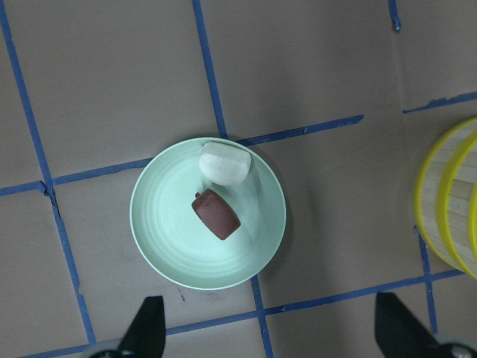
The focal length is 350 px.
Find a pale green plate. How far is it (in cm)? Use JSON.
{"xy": [174, 242], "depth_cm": 46.7}
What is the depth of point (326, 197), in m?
0.470
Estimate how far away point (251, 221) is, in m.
0.467
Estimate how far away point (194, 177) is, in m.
0.458
